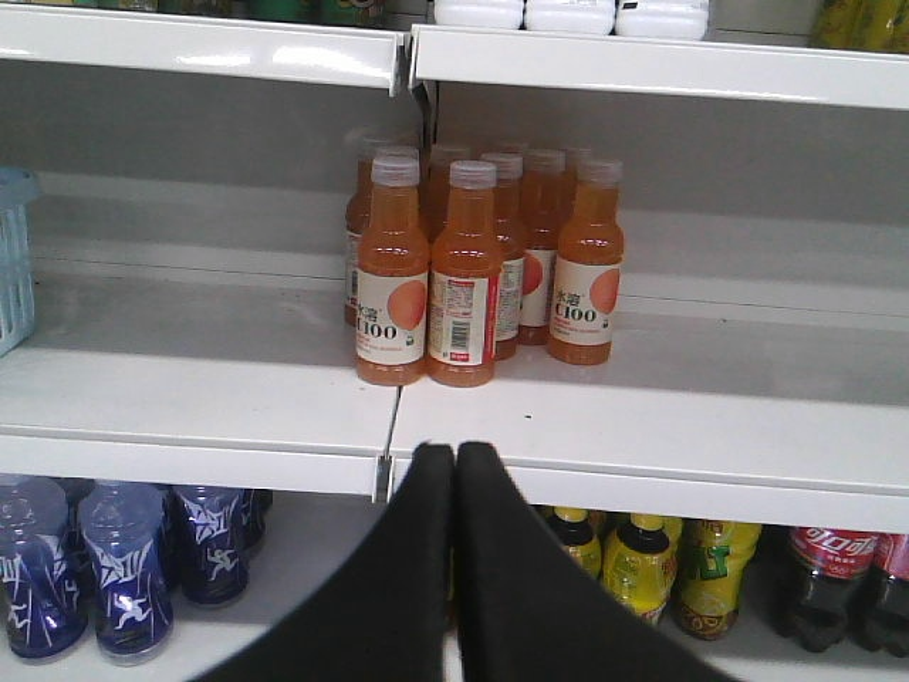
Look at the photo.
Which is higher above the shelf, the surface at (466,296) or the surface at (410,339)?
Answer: the surface at (466,296)
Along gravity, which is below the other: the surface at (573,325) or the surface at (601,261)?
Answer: the surface at (573,325)
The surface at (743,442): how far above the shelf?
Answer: roughly 0.000m
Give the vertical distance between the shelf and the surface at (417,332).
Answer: roughly 0.050m
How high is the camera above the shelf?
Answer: roughly 0.302m
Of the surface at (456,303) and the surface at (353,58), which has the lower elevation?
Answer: the surface at (456,303)
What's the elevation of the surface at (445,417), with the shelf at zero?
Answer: roughly 0.000m
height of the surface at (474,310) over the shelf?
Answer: roughly 0.076m
